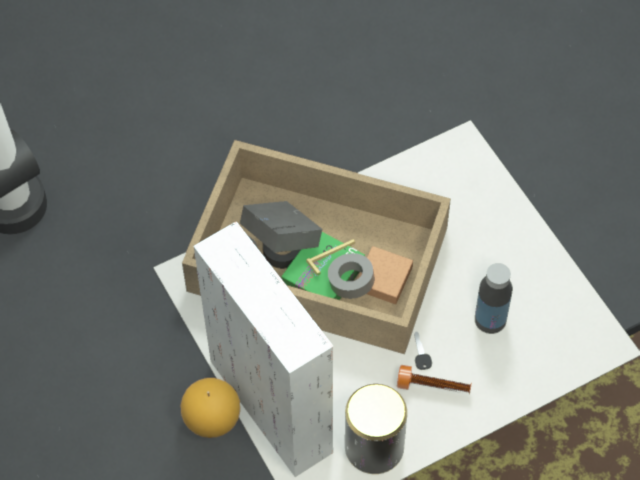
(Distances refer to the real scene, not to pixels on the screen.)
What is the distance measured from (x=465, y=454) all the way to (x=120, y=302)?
95.5 centimetres

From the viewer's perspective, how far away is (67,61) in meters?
2.306

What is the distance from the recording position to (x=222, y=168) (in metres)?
2.115

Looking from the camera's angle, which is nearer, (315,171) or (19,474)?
(19,474)

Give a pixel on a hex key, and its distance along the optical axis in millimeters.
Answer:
(326, 254), 2091 millimeters

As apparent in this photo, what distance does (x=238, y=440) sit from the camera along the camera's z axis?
199.7 centimetres

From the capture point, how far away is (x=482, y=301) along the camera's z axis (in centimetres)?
201.2

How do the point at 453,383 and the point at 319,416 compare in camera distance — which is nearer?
the point at 319,416

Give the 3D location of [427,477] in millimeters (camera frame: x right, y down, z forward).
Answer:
(189, 419, 2820)

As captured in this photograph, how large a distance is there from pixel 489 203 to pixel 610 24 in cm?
36.5

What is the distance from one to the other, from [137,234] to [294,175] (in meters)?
0.226

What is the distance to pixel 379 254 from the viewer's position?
6.905 feet

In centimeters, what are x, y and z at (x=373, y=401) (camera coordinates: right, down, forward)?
(6.4, 19.2, 190.0)

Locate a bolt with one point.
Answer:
[428, 381]

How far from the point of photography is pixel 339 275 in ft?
6.782

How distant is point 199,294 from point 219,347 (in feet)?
0.510

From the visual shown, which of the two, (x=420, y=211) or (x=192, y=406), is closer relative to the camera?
(x=192, y=406)

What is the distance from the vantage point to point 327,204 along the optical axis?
85.45 inches

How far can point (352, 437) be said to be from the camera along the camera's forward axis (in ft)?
6.243
